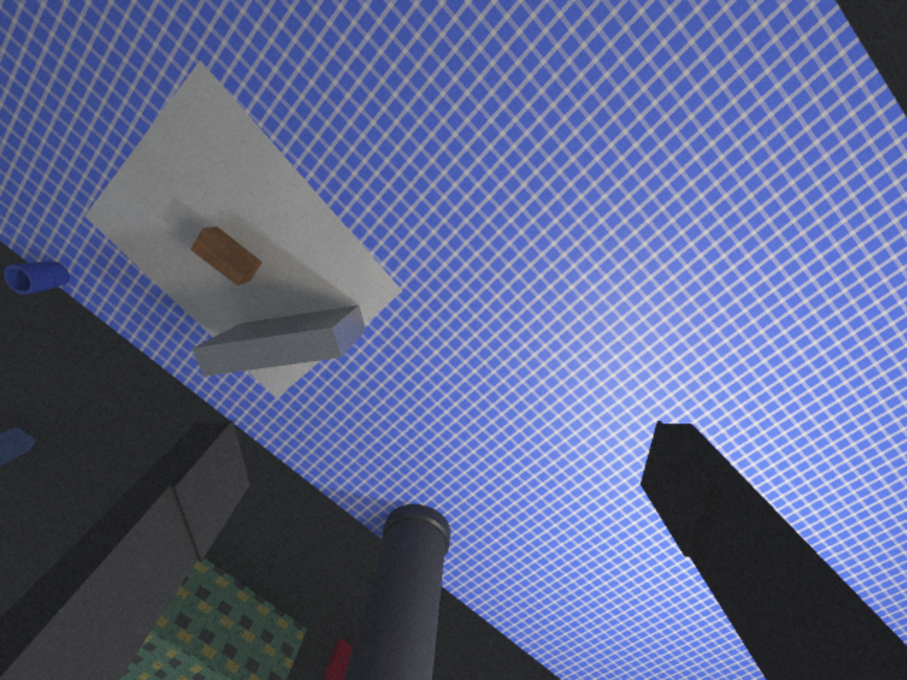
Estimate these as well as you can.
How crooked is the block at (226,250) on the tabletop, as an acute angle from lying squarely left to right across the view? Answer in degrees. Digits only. 40
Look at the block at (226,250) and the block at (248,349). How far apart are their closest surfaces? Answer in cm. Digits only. 4
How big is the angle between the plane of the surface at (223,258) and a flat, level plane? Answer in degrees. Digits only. 0
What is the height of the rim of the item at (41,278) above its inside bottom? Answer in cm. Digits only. 4
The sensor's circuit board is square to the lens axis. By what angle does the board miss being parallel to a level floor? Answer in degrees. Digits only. 21
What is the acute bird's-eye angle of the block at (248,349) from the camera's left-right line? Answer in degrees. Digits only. 10
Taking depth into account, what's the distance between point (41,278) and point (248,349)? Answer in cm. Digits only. 25
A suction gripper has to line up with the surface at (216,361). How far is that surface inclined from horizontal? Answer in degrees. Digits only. 0
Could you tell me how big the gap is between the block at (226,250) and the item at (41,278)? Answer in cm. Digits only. 17
